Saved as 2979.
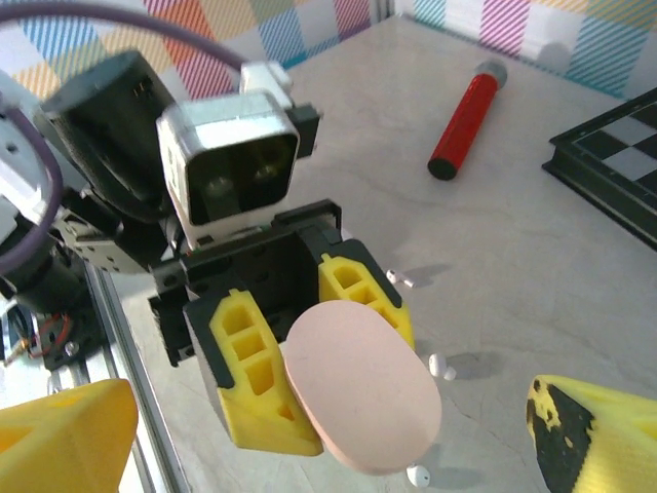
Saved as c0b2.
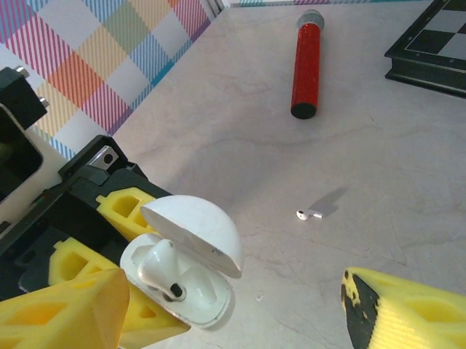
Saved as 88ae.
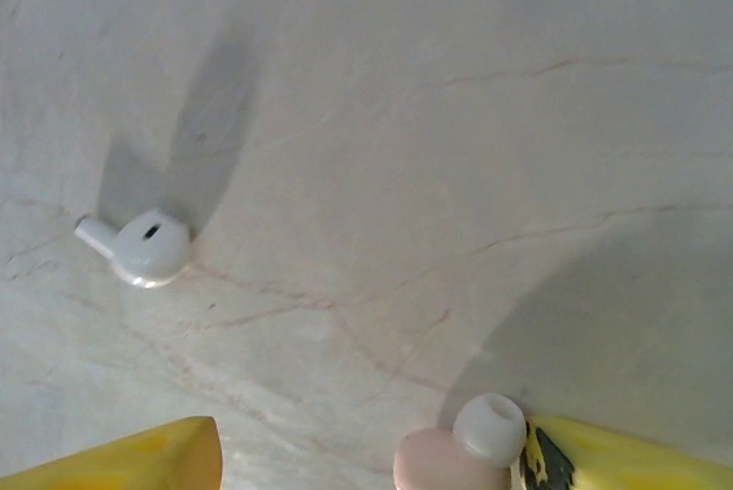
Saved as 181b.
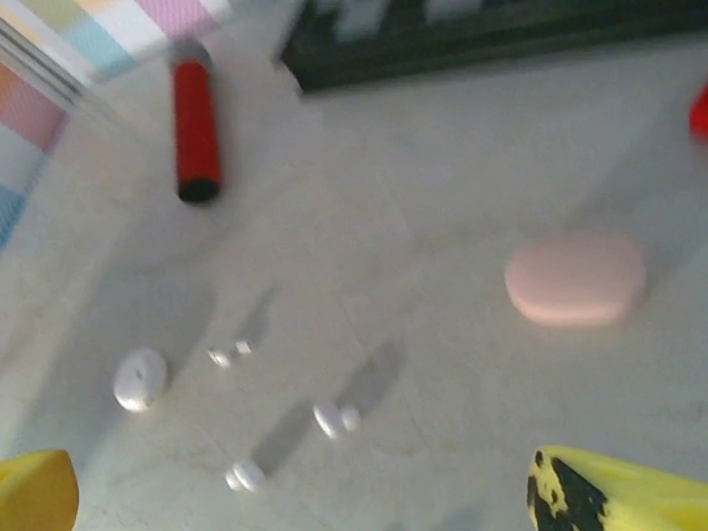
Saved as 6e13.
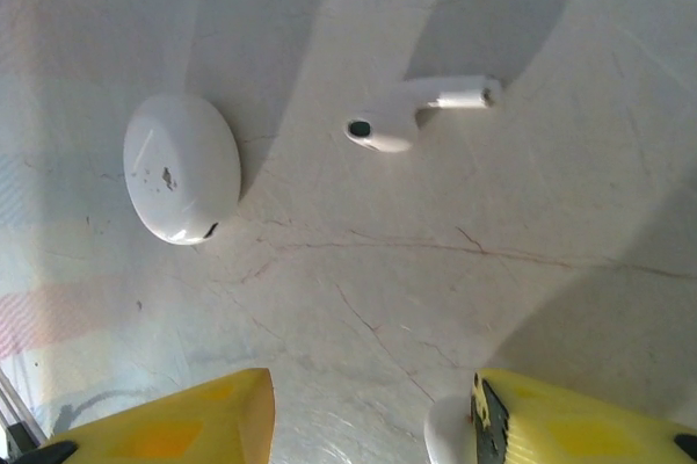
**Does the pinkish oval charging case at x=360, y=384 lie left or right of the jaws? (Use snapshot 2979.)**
right

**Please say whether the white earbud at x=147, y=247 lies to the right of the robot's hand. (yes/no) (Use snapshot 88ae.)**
No.

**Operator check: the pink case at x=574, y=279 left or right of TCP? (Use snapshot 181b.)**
right

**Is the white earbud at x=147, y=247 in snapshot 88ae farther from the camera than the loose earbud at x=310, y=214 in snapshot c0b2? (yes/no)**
No.

